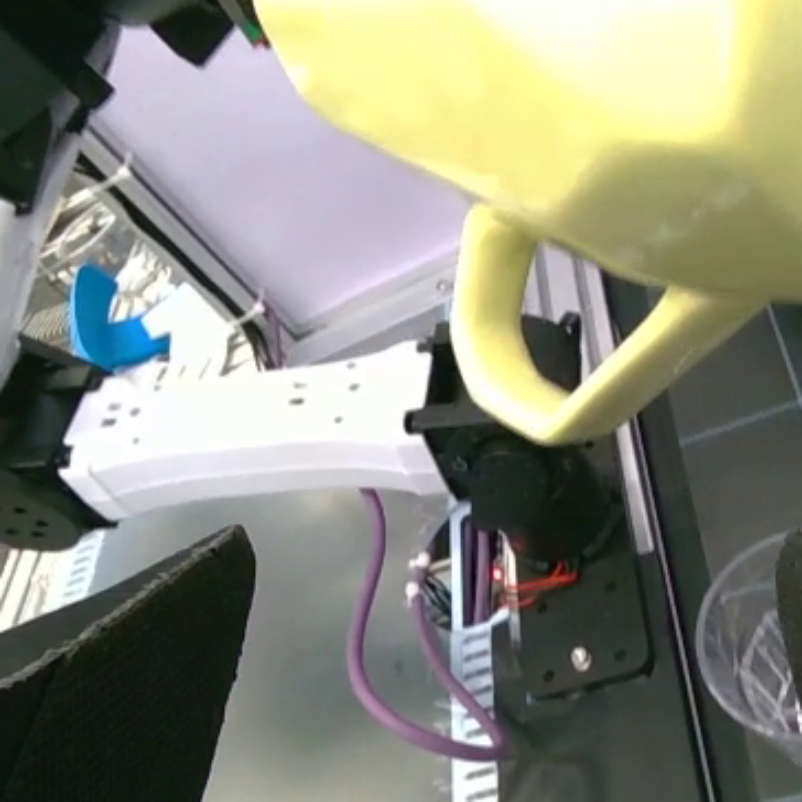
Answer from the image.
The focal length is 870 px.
Operator: If I'm looking through this camera, how far away is the pale yellow mug? I need it in centimetres.
Robot: 6.8 cm
Operator: Find the left/right offset of the pale yellow mug relative to the tips of the gripper. I need it in centimetres.
Robot: Right 2.1 cm
